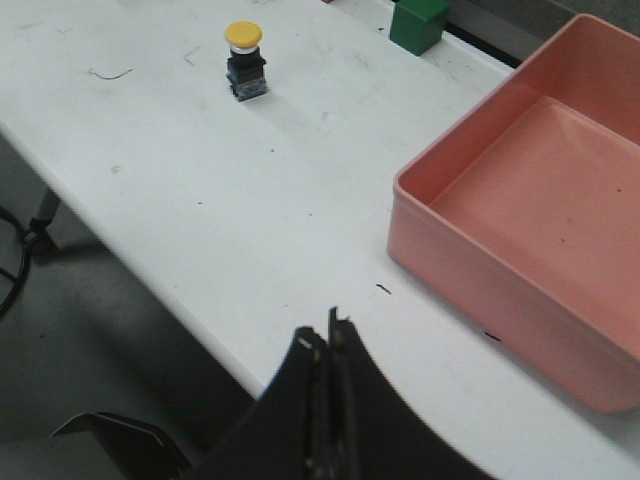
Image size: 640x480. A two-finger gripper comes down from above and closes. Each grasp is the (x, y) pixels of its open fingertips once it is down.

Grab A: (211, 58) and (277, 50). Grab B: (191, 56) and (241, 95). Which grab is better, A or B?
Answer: A

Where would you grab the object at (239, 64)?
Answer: [[216, 58], [273, 56]]

